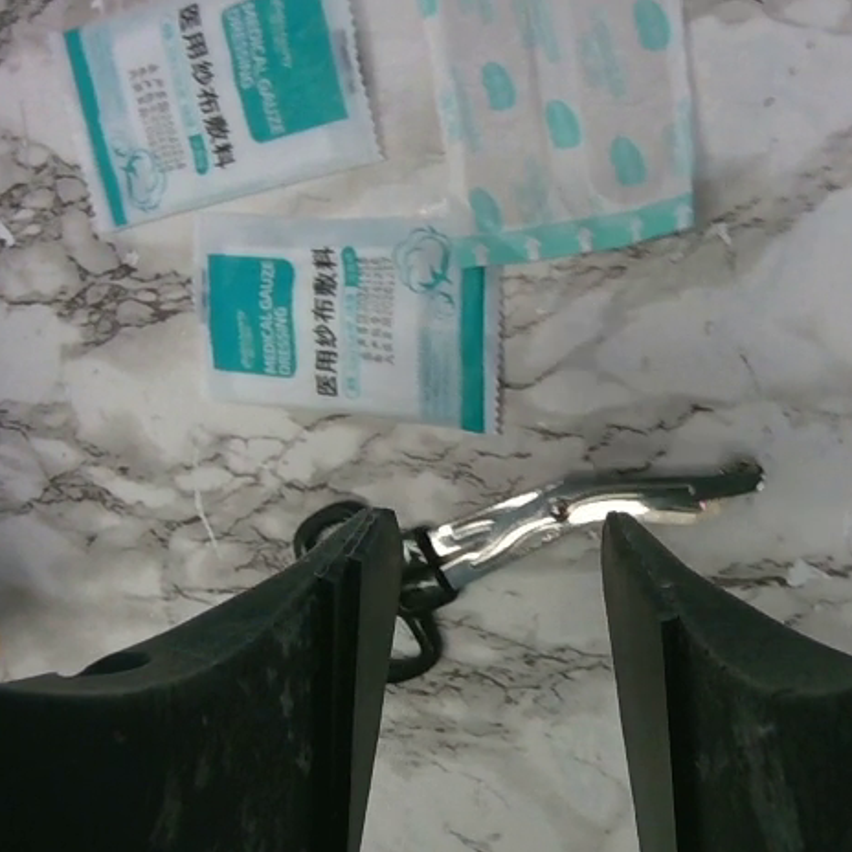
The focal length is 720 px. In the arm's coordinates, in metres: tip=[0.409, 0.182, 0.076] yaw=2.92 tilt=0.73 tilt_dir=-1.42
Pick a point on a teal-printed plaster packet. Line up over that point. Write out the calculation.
Teal-printed plaster packet: at (215, 94)
Where the gripper would land: (569, 465)
Gap right in the picture ~ -0.103 m
Gap up in the picture ~ 0.107 m
Picture right, in the arm's axes = (cos(yaw), sin(yaw)) = (cos(2.92), sin(2.92)) = (-0.976, 0.220)
Picture up, in the arm's axes = (-sin(yaw), cos(yaw)) = (-0.220, -0.976)
Move = gap right * picture right + gap up * picture up = -0.103 * (-0.976, 0.220) + 0.107 * (-0.220, -0.976) = (0.077, -0.127) m
Goal = tip + move = (0.409, 0.182) + (0.077, -0.127) = (0.486, 0.055) m
Length of the move = sqrt(0.077**2 + (-0.127)**2) = 0.149 m
Lined up before the move (within 0.02 m)? 0.149 >= 0.02, so no
